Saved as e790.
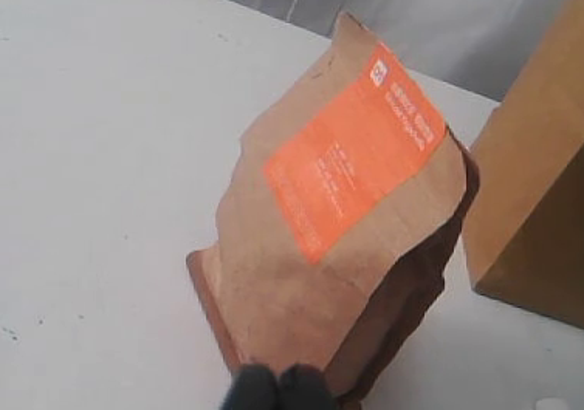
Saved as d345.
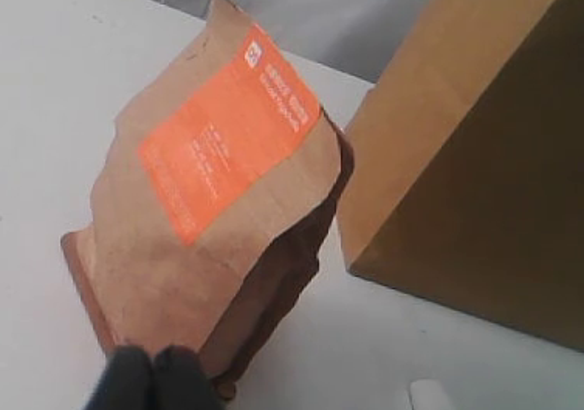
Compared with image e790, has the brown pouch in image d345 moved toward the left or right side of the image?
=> Left.
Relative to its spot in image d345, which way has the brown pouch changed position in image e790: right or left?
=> Right.
